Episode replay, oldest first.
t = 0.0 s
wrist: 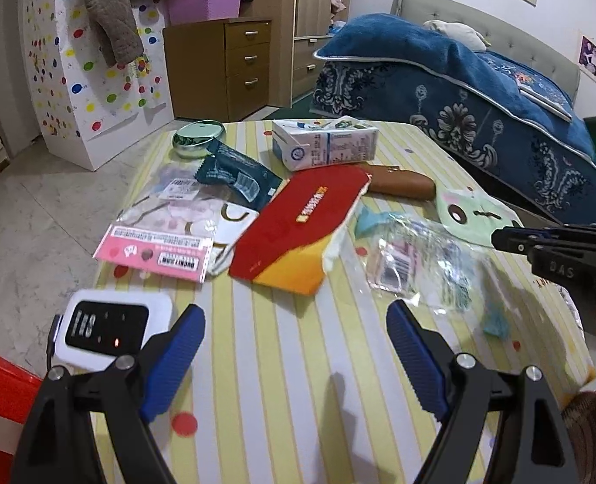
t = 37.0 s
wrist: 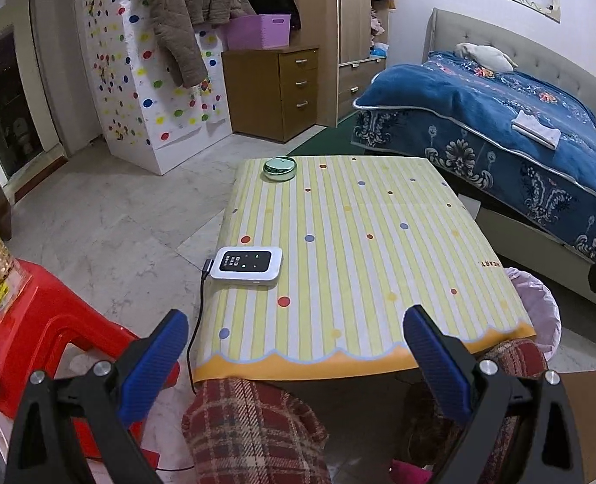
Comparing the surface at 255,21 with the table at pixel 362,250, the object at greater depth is the surface at 255,21.
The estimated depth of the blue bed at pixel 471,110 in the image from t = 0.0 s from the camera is 0.426 m.
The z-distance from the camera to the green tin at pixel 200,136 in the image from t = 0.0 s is 0.285 m.
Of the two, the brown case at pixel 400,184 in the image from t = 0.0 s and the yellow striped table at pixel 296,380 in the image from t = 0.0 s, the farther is the brown case.
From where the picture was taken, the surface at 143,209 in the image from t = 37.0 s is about 1.193 m away.
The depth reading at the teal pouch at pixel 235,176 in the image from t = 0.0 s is 0.235 m.
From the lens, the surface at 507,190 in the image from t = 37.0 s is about 0.591 m away.
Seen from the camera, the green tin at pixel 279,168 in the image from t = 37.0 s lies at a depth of 0.523 m.
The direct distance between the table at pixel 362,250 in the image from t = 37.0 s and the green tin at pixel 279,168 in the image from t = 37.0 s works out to 0.243 m.
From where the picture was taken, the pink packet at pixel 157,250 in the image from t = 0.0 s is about 0.175 m away.
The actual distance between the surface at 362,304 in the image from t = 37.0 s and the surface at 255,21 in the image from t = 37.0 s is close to 1.540 m.
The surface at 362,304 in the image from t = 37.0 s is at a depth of 0.329 m.
